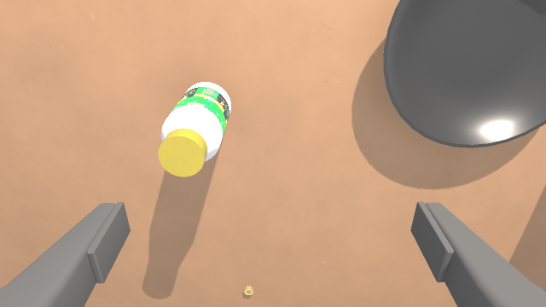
forward distance from fingertips along the gripper's axis to the nut: 8 in.
sideways and up-down fingertip shift to the nut: Left 1 in, then down 11 in.
vertical TCP jog to the surface at (466,3) in wrist frame: Up 2 in.
